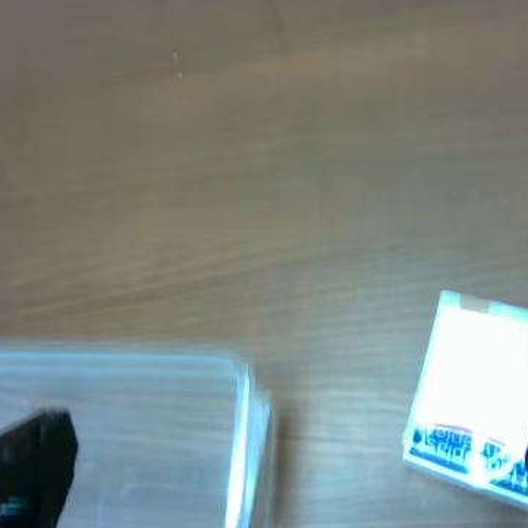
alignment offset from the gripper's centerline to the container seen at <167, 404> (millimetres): 104 to the left; 192 down
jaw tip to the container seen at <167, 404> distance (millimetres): 316
